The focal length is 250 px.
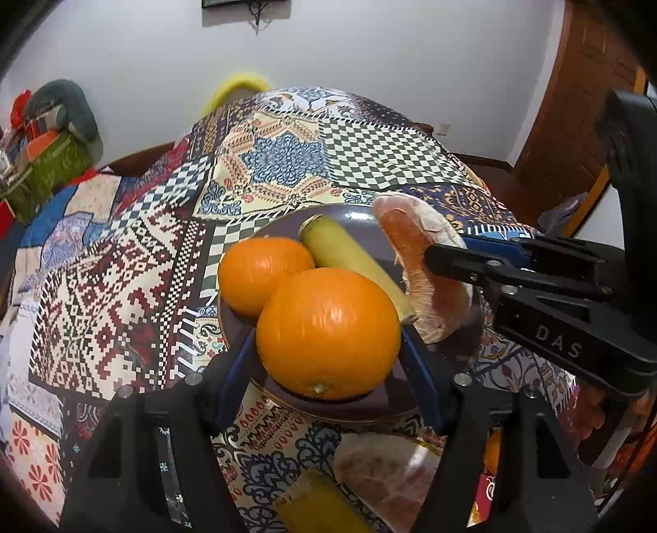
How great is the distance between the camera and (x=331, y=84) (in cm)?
107.4

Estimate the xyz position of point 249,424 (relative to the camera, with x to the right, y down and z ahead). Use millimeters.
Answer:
(-46, 91, 118)

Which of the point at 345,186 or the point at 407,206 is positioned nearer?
the point at 407,206

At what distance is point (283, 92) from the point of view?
41.2 centimetres

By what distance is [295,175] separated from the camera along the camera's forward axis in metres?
0.302

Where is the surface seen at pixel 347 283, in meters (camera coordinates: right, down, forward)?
(0.007, 0.007, 0.100)

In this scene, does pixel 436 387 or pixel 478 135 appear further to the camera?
pixel 478 135

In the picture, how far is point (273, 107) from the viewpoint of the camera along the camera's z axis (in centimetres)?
37.7

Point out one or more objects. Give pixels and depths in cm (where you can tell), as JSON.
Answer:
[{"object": "patchwork tablecloth", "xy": [123, 263], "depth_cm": 16.2}, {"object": "yellow-green banana", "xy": [349, 263]}]

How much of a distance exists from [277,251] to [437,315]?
4.22 inches

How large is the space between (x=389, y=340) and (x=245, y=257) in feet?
0.291

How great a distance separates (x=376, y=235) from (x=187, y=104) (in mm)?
1313

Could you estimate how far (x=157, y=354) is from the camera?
5.18 inches

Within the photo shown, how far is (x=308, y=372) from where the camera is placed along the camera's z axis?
87mm

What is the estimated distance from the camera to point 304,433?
0.398 feet

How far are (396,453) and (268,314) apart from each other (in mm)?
100

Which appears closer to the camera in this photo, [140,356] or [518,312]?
[518,312]

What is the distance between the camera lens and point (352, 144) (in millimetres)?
387
